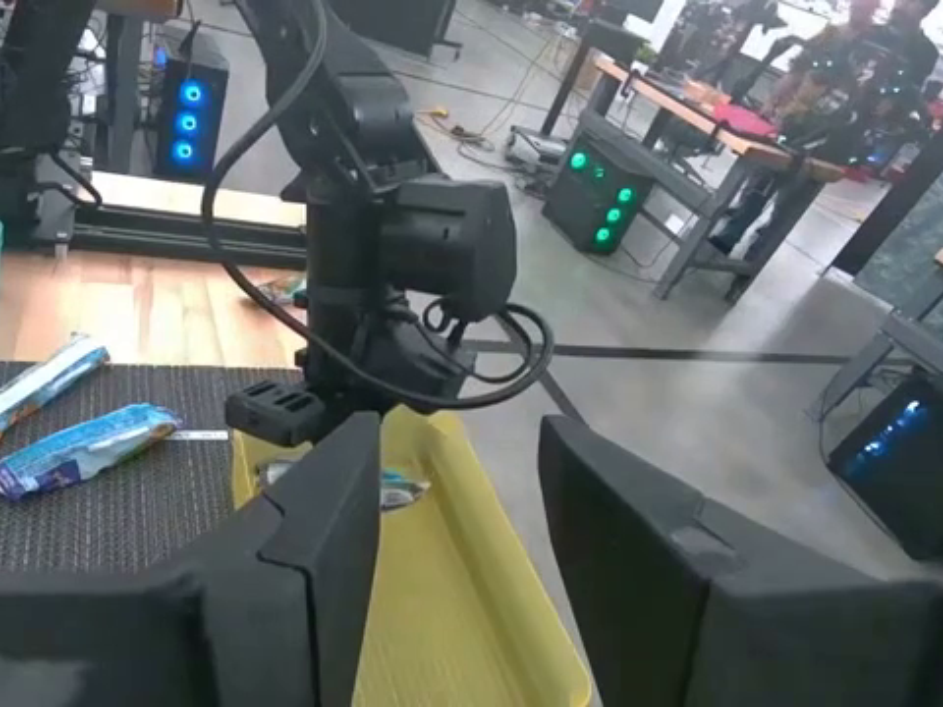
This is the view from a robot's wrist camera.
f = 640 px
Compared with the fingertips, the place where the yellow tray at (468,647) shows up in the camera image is lower.
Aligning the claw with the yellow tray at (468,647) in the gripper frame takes 0.037 meters to the right and 0.297 meters down.
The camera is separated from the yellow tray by 0.444 meters.
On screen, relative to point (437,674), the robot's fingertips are higher.
